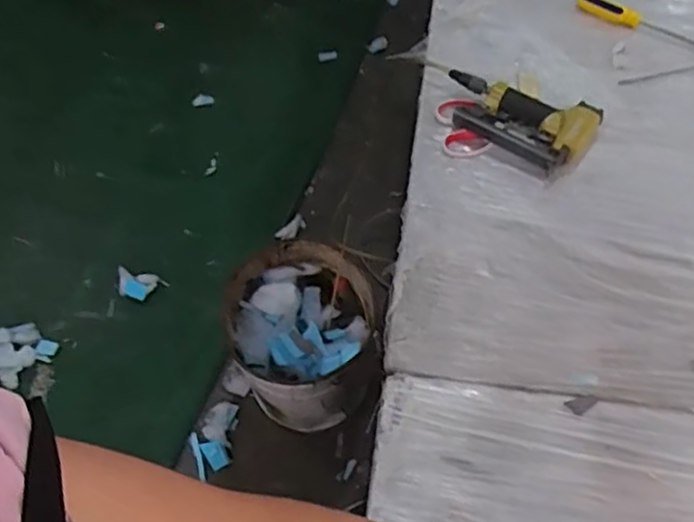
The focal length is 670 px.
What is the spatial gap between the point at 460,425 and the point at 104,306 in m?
1.05

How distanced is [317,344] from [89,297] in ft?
2.16

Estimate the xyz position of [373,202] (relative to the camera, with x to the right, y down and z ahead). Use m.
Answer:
(0.065, -0.145, 1.643)

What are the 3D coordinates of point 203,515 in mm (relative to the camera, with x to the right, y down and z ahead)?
(-69, 123, 321)

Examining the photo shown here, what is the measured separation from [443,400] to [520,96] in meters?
0.51

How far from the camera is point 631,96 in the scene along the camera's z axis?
1111 millimetres

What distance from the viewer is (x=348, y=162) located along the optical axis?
1.67m

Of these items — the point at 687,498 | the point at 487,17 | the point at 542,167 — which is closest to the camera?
the point at 687,498

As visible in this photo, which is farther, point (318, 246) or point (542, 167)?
point (318, 246)

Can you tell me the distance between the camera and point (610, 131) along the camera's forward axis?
1.06 m

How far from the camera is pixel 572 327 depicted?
0.89 m

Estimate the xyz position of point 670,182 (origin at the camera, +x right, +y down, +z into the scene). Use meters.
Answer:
(0.486, -0.117, 1.012)

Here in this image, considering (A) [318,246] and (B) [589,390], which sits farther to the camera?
(A) [318,246]

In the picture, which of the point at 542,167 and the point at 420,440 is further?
the point at 542,167

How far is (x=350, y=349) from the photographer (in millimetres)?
1279

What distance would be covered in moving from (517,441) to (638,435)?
0.15 meters

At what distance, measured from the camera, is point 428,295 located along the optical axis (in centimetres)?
92.7

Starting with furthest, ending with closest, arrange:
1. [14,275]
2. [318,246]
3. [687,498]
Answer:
[14,275], [318,246], [687,498]

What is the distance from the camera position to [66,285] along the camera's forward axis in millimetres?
1665

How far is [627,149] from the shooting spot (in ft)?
3.42

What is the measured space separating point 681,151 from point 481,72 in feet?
1.11

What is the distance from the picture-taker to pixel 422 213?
39.27 inches

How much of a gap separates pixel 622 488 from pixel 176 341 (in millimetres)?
1055
